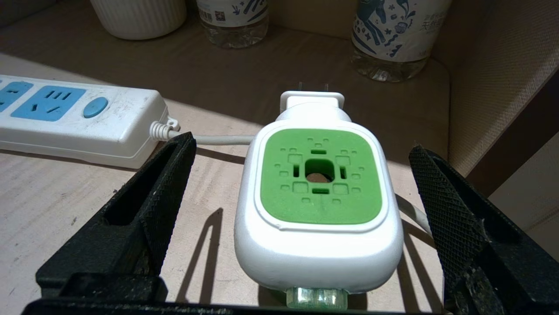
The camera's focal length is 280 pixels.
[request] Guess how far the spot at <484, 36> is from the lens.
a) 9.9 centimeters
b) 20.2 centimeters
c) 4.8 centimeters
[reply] b
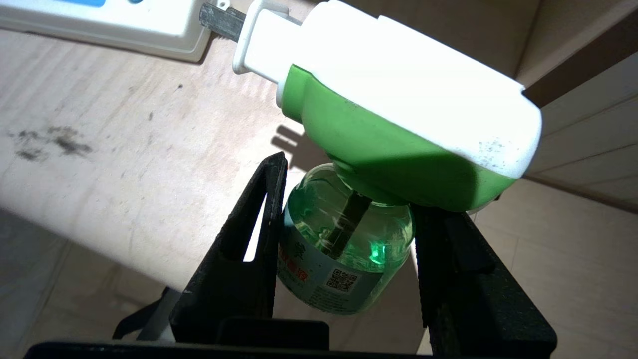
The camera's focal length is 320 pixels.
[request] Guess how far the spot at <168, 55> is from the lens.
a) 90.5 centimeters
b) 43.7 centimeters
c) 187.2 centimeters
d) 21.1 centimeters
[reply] d
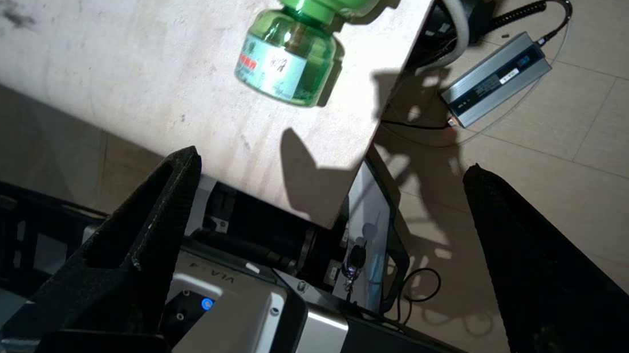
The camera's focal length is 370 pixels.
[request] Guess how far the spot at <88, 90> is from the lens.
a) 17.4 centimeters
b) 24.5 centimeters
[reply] b
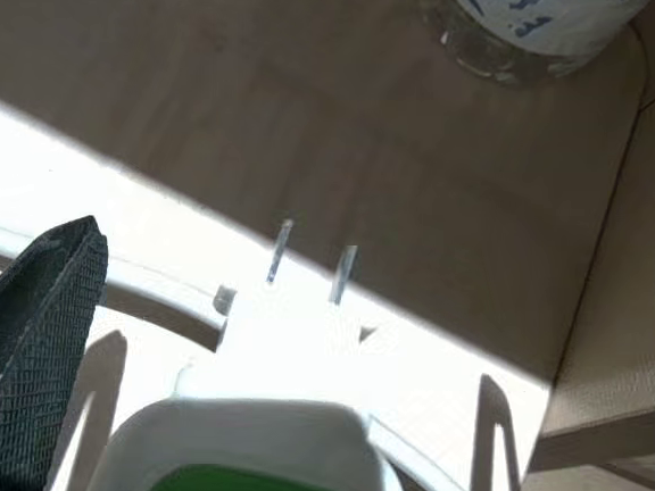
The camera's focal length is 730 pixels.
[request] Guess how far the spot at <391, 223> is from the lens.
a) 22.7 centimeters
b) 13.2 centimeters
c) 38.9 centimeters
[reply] a
